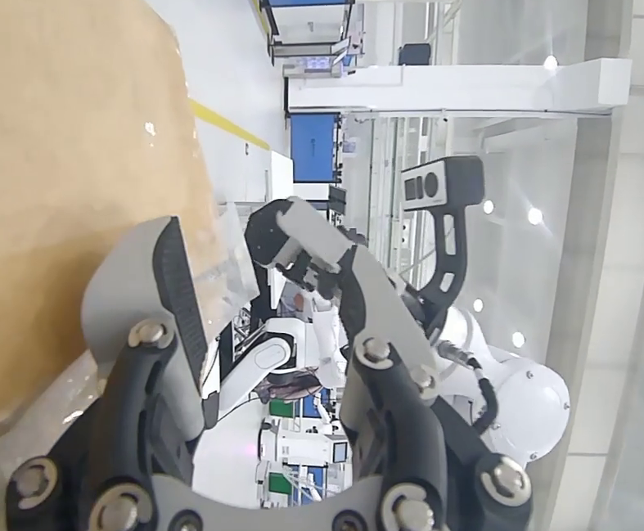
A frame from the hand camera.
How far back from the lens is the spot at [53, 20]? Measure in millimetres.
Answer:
88 mm or so.
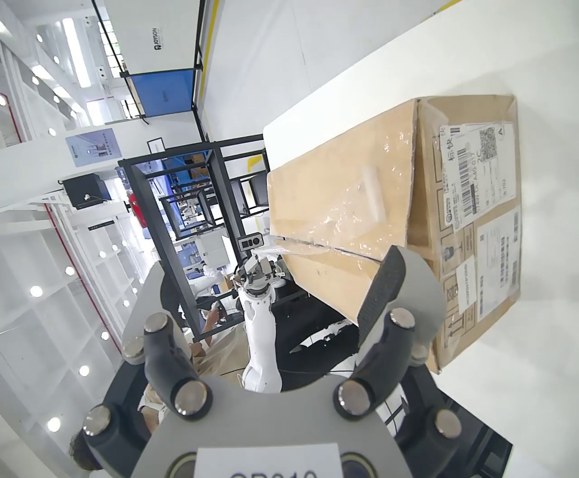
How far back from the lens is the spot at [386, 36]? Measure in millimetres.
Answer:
806 mm or so.
